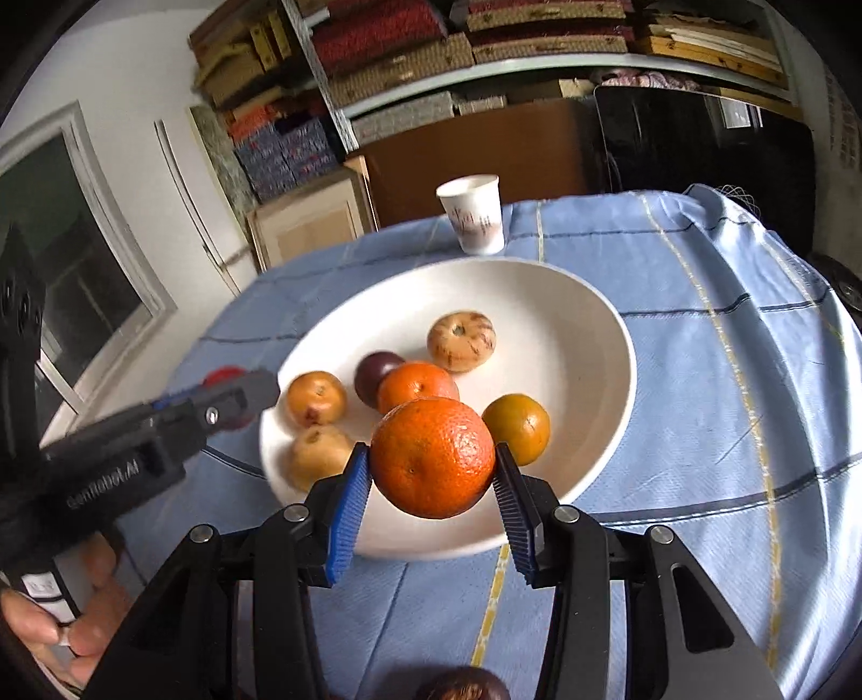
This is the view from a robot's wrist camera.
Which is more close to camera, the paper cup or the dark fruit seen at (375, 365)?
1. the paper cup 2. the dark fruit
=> 2. the dark fruit
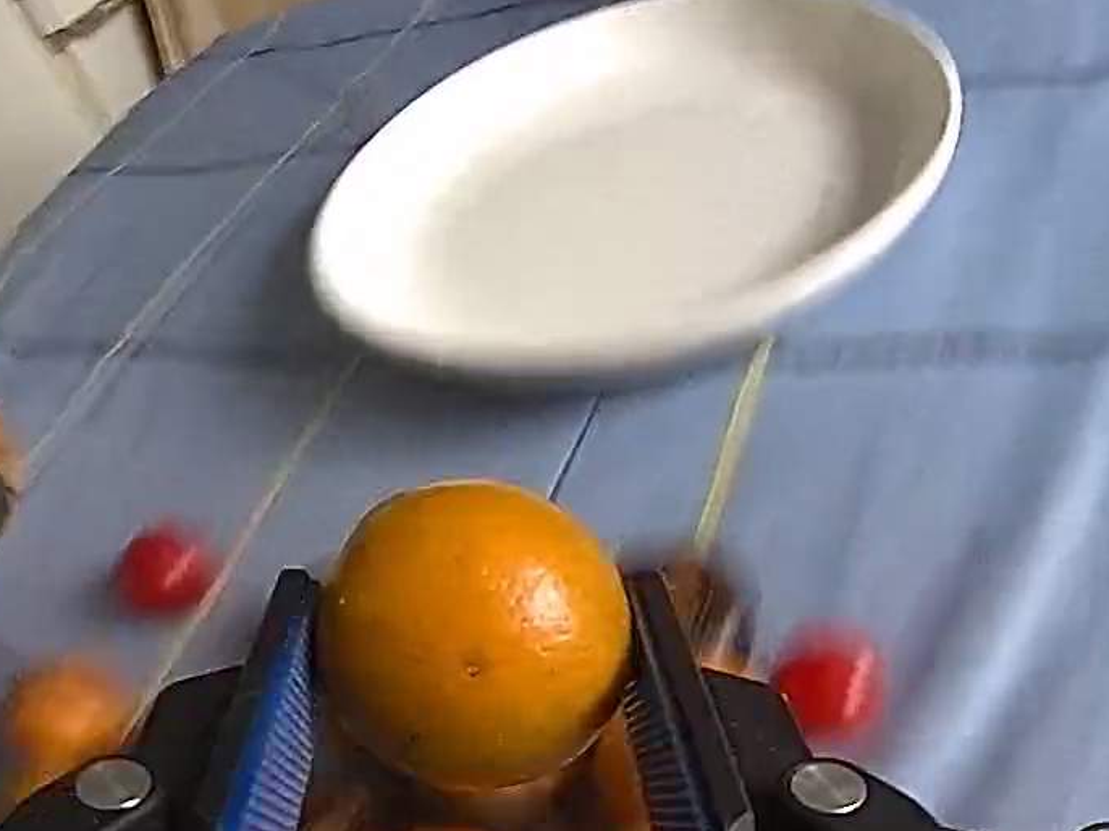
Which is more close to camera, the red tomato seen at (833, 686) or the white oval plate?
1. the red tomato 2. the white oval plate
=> 1. the red tomato
